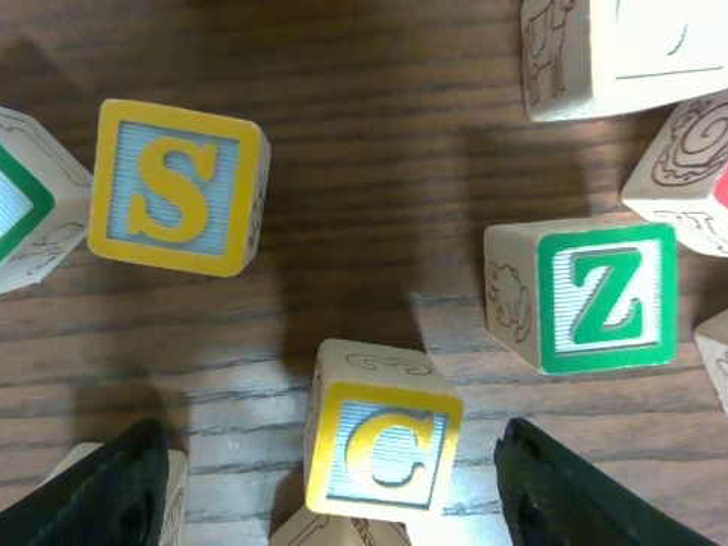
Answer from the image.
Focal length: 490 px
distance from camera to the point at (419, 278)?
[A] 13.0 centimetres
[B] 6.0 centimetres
[A]
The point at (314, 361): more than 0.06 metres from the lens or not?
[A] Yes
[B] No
[A]
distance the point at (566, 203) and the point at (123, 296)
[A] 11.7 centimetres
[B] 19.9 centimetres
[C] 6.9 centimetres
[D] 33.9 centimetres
[A]
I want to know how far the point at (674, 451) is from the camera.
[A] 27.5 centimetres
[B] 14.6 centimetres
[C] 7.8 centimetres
[B]
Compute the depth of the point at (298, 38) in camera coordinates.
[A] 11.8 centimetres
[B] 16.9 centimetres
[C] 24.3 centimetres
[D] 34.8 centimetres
[A]
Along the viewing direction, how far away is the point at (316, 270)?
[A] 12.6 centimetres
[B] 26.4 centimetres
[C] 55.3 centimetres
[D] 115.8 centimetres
[A]
